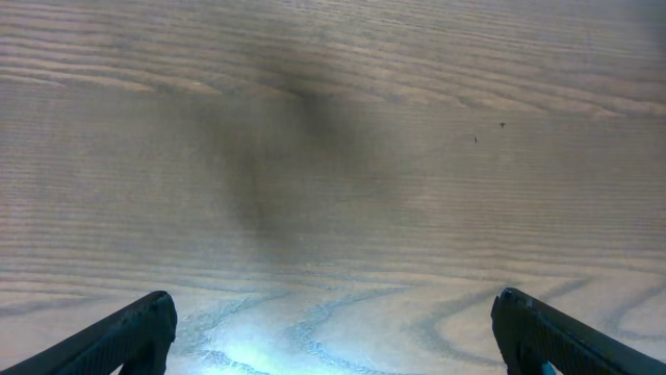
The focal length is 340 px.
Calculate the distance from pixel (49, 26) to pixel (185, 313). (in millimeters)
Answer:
288 millimetres
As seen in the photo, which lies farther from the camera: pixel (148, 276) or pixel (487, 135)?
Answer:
pixel (487, 135)
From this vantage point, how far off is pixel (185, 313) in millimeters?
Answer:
275 millimetres
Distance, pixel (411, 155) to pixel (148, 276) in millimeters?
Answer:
259 millimetres
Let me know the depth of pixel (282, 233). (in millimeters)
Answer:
300 millimetres
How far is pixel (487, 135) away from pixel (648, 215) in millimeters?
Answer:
200 millimetres
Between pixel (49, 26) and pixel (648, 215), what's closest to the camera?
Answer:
pixel (49, 26)
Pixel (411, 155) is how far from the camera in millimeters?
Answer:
335 millimetres
